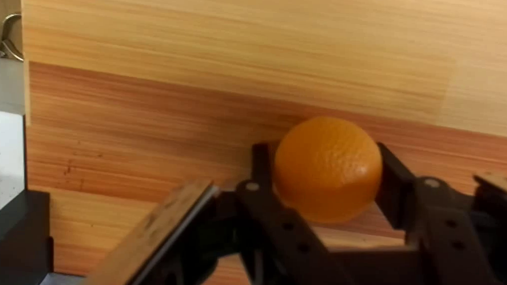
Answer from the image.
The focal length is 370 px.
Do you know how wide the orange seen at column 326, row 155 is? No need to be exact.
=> Around 4cm across.
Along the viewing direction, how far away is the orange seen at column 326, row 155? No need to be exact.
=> That's 14cm.
